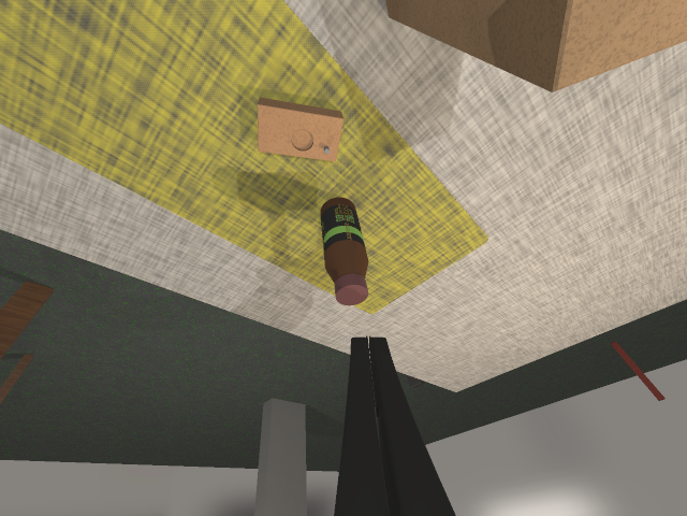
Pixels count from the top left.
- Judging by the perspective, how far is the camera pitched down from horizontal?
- roughly 45 deg
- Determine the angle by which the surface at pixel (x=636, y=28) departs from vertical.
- roughly 90 deg
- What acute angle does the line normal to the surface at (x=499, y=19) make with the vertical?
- roughly 90 deg
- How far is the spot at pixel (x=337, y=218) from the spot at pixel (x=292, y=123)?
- roughly 4 in
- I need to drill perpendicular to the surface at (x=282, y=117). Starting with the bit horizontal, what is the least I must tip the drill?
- roughly 90 deg
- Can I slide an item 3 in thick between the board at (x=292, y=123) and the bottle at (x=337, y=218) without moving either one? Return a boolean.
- false
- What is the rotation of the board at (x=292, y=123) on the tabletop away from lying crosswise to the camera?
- roughly 11 deg
